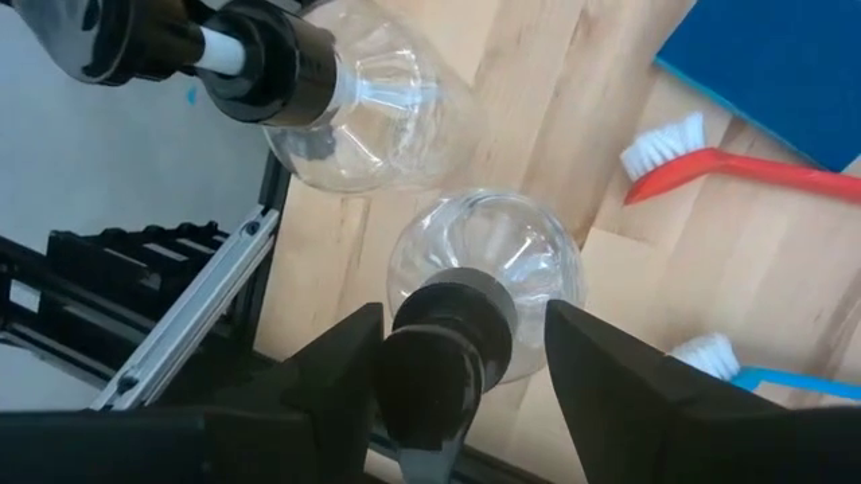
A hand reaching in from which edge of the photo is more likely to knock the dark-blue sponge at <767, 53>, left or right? right
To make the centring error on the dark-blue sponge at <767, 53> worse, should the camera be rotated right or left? left
